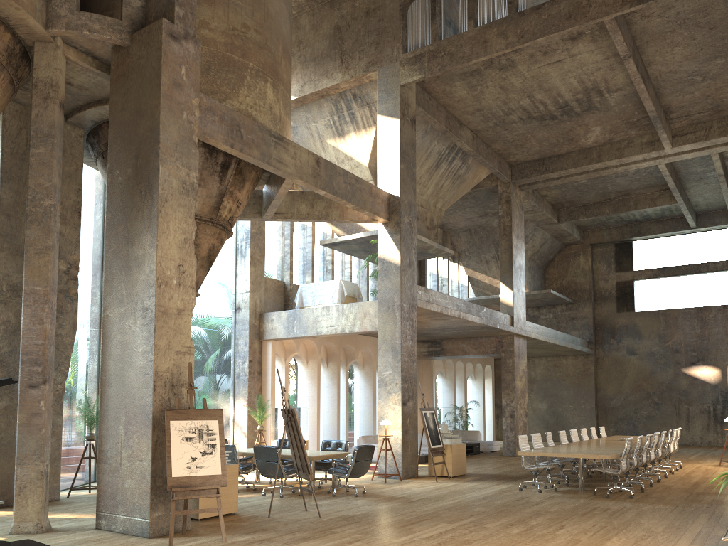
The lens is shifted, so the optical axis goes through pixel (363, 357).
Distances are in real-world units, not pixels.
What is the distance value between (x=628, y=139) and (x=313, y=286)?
10.3 metres

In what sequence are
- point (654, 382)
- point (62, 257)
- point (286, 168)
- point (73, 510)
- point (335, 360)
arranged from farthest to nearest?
1. point (654, 382)
2. point (335, 360)
3. point (286, 168)
4. point (62, 257)
5. point (73, 510)

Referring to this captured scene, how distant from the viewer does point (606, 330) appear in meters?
27.4

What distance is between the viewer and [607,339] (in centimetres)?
2732

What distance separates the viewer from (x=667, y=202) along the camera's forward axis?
22.6 m

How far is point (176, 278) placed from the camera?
790cm

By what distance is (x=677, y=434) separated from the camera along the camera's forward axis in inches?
627

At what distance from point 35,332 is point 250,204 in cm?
682

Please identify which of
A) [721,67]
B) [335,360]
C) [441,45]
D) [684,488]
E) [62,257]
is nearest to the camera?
[62,257]

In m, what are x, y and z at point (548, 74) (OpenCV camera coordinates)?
(4.34, -6.66, 14.69)

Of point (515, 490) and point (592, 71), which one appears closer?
point (515, 490)

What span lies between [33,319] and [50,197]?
1.60m

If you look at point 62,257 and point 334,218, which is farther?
point 334,218

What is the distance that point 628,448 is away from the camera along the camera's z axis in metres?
10.9

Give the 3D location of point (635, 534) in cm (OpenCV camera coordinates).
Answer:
(334, 217, 768)

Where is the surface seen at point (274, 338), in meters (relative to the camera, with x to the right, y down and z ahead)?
(-2.32, -0.49, 16.23)

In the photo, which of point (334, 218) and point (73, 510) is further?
point (334, 218)

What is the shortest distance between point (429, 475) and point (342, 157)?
8.57 m

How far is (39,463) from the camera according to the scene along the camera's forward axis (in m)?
7.80

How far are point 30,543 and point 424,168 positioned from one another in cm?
1781

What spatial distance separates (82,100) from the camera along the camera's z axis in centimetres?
999

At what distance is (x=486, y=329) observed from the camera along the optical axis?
1855cm

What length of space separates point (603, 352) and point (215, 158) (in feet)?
70.0
